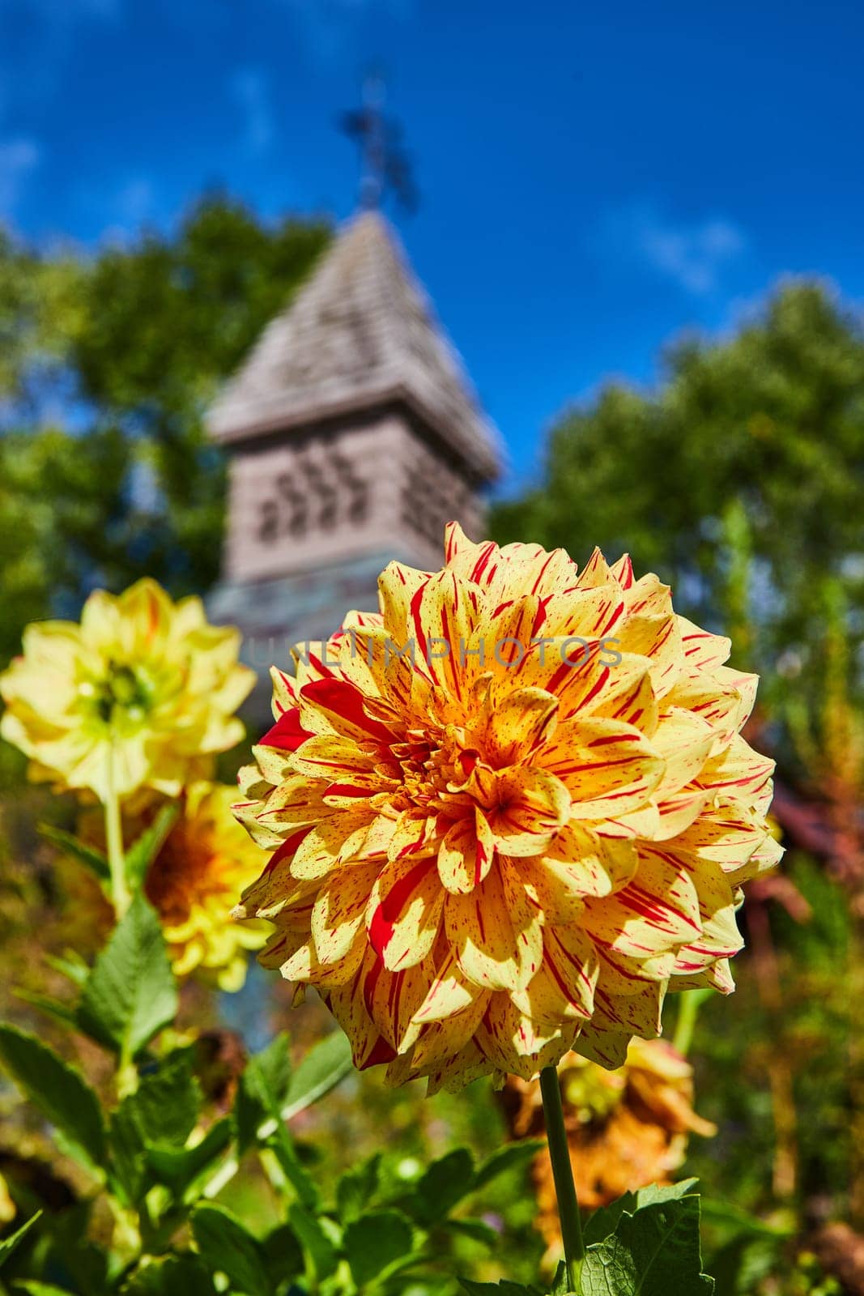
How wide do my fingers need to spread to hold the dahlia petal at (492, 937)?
28 mm.
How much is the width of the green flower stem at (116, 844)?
7 mm.
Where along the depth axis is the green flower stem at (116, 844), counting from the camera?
641 mm.
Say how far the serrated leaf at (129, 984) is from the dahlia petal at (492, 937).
195 mm.
